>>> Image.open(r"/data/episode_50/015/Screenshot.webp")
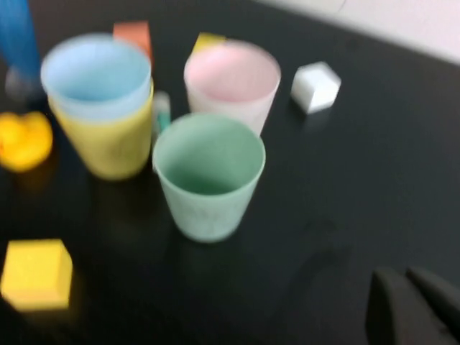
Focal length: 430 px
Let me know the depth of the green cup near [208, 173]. 0.38 meters
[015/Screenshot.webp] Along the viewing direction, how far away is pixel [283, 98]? 0.48 meters
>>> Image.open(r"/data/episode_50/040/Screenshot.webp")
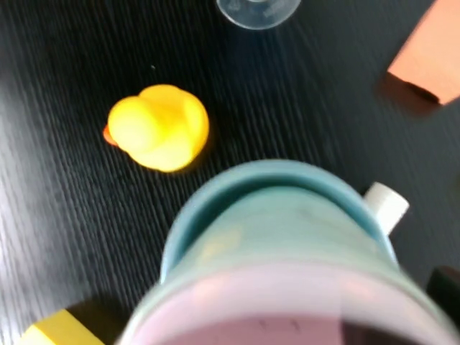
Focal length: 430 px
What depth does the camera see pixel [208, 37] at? 0.26 meters
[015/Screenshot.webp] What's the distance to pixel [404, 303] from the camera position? 0.09 meters
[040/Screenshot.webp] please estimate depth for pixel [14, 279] 0.26 meters
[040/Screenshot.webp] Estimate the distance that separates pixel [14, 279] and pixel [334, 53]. 0.23 meters
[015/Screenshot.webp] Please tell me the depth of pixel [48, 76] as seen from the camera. 0.33 meters
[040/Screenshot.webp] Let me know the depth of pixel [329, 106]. 0.25 meters
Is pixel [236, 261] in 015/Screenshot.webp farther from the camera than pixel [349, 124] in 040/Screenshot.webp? yes
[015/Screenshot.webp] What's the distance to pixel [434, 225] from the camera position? 0.38 meters
